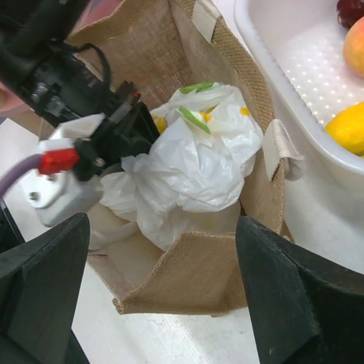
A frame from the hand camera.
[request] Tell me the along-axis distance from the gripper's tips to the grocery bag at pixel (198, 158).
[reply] 11cm.
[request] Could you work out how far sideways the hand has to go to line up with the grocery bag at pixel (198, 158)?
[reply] 3cm right to line up with the grocery bag at pixel (198, 158).
